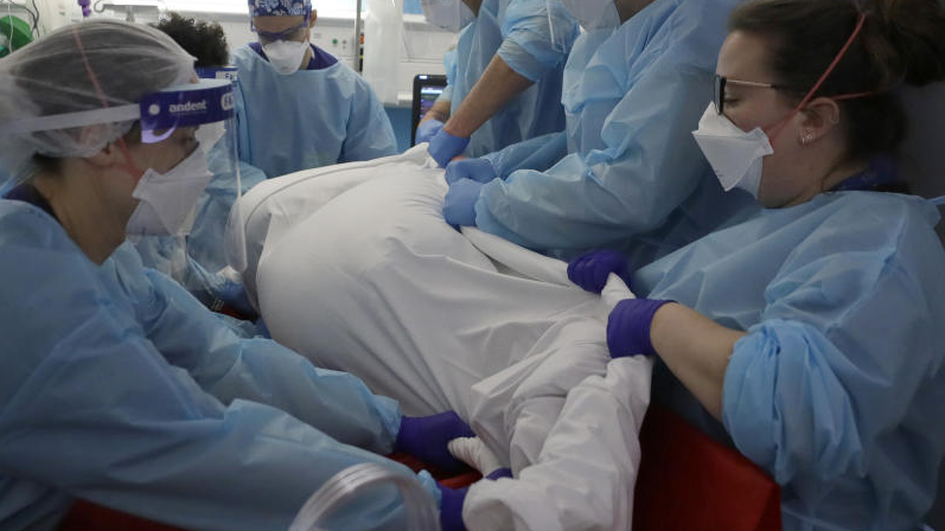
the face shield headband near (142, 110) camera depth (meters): 1.326
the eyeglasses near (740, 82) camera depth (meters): 1.402
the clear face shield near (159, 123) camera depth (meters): 1.334
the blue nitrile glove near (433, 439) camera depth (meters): 1.549
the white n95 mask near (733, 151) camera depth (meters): 1.412
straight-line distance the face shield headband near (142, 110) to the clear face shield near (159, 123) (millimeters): 23
